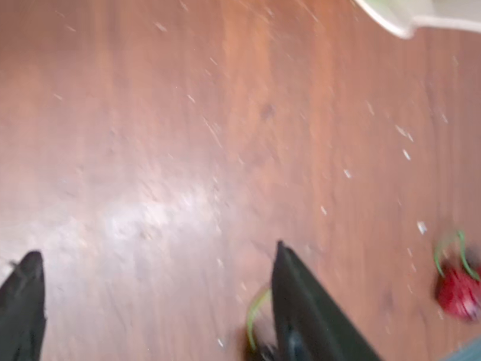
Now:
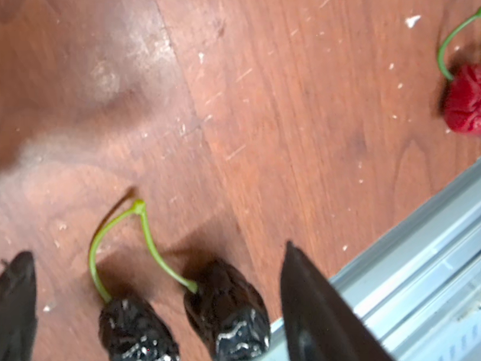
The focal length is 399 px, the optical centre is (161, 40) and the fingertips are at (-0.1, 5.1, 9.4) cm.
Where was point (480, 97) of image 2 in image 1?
[461, 291]
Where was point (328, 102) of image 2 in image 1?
[375, 263]
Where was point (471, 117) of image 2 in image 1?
[456, 304]
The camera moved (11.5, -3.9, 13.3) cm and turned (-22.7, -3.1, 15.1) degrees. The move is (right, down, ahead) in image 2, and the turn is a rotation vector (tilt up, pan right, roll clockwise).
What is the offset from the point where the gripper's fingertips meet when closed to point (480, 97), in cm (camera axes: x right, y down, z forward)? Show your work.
Same point in image 1: (461, 291)
Lens distortion: small, but non-square pixels can throw off triangulation
Estimated depth ≈ 17.7 cm
Right of the camera ≈ 14.2 cm
Down from the camera ≈ 2.3 cm
Offset = (right, down, depth) − fingertips = (14.2, 2.3, 17.7) − (-0.1, 5.1, 9.4) = (14.3, -2.8, 8.3) cm
Between the fingers? no
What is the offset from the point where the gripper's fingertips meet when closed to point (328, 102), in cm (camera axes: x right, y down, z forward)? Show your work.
Same point in image 1: (375, 263)
Lens distortion: small
Without the rotation = (375, 263) rotated by (22.7, 3.1, -15.1) degrees = (408, 32)
Disparity in x = 408 − 328 = 80 px
Pixels from centre = 408 − 161 = 247 px
Depth = (focal length × move right − pixels from centre × move ahead) ÷ disparity = (399 × 11.5 − 247 × 13.3) ÷ 80 = (4588.5 − 3285.1) ÷ 80 = 1303.4 ÷ 80 = 16.3 cm
Right of the camera ≈ 6.8 cm
Down from the camera ≈ 2.3 cm
Offset = (right, down, depth) − fingertips = (6.8, 2.3, 16.3) − (-0.1, 5.1, 9.4) = (6.9, -2.8, 6.9) cm
Between the fingers? no
